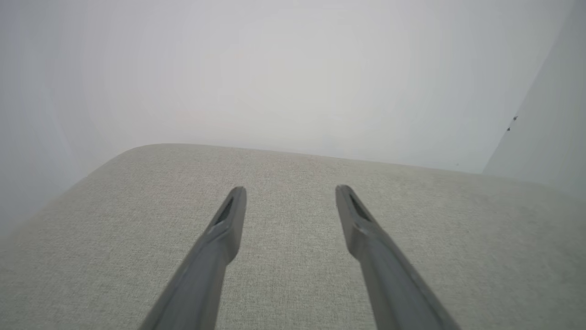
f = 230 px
Which one is deeper in the image, the spot at (315, 204) or the spot at (264, 308)?
A: the spot at (264, 308)
B: the spot at (315, 204)
B

How far is the spot at (153, 156) from me, looking through this camera?
A: 17.5 in
B: 11.7 in
A

how far away is the spot at (454, 175) from the camera in this shot
A: 19.1 in
B: 11.8 in
A

depth from camera for the spot at (45, 137)
A: 6.0 in
B: 9.6 in
C: 25.3 in
D: 15.6 in
C

Report the depth value at the spot at (189, 132).
A: 25.8 in
B: 37.2 in
A

